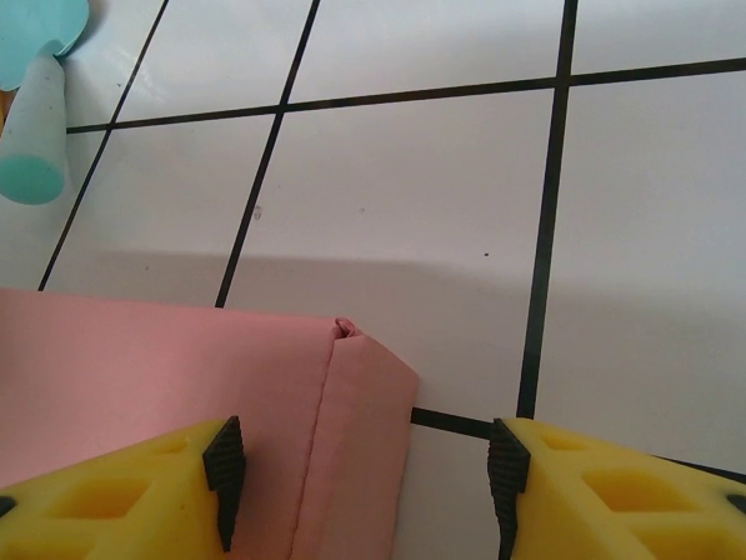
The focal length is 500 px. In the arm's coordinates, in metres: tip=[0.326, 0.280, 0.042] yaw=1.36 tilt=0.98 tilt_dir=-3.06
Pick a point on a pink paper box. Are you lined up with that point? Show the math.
Pink paper box: pixel (69, 379)
Where the gripper would land if lowered vertically: (366, 447)
Error right in the image: about -0.077 m
Error up in the image: about 0.019 m
Image right, in the arm's axes = (cos(yaw), sin(yaw)) = (cos(1.36), sin(1.36)) = (0.209, 0.978)
Image up, in the arm's axes = (-sin(yaw), cos(yaw)) = (-0.978, 0.209)
Move = error right * image right + error up * image up = -0.077 * (0.209, 0.978) + 0.019 * (-0.978, 0.209) = (-0.035, -0.071) m
Goal = tip + move = (0.326, 0.280) + (-0.035, -0.071) = (0.291, 0.209) m
Distance to move = sqrt((-0.035)^2 + (-0.071)^2) = 0.079 m
Lined up (within 0.02 m)? 0.079 >= 0.02, so no
